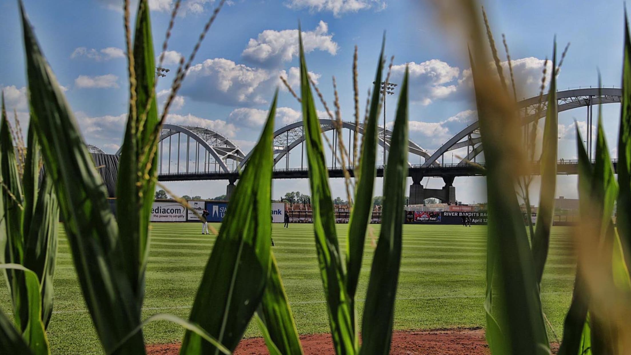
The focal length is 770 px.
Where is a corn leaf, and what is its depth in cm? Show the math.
Position in the image: (326, 224)
Opposite edges: (298, 29), (344, 353)
Apparent size = √((344 − 298)² + (353 − 29)²) = 327 px
Real size ≈ 65.0 cm
Depth = focal length × real size / apparent size = 770 × 65.0 / 327 = 153.1 cm
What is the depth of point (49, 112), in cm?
126.9
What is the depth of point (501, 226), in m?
1.080
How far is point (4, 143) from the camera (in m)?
2.174
